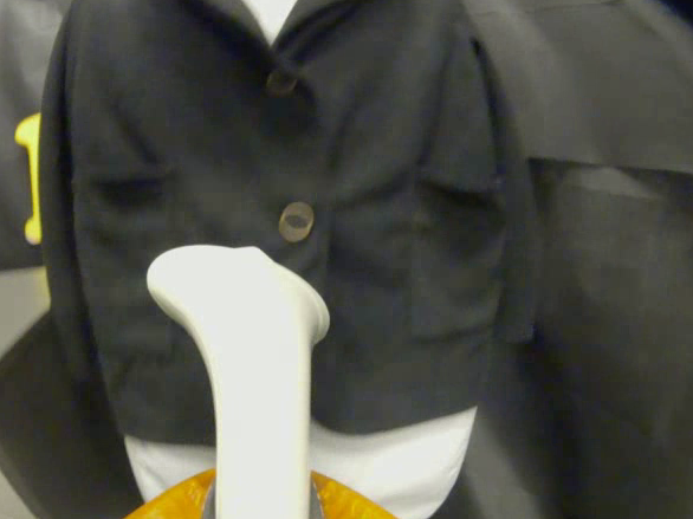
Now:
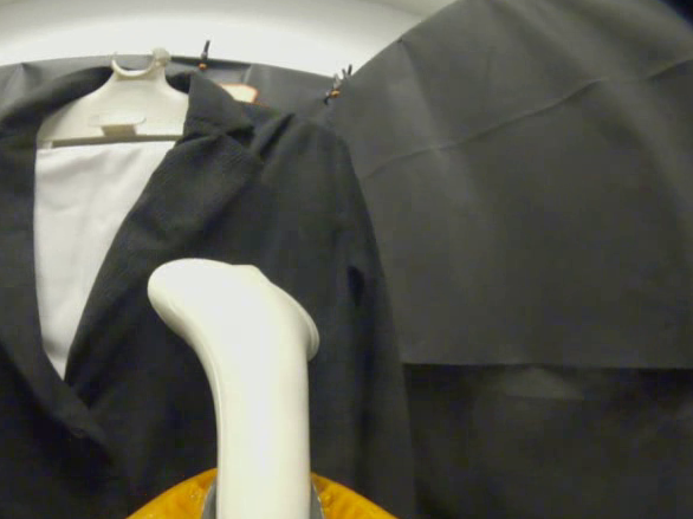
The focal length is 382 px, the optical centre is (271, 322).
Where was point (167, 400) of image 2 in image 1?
[366, 78]
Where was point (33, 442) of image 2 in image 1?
[243, 106]
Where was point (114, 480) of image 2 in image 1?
[318, 137]
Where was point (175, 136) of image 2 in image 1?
out of view
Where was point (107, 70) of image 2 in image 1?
out of view
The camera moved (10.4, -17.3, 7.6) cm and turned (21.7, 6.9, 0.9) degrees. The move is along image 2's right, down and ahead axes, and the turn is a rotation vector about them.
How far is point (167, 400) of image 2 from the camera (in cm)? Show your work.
Same point in image 1: (366, 78)
Lens distortion: too large to triangulate
Depth by eye ≈ 22.7 cm
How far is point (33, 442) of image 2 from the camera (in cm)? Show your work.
Same point in image 1: (243, 106)
Lens distortion: too large to triangulate
Depth by eye ≈ 20.5 cm
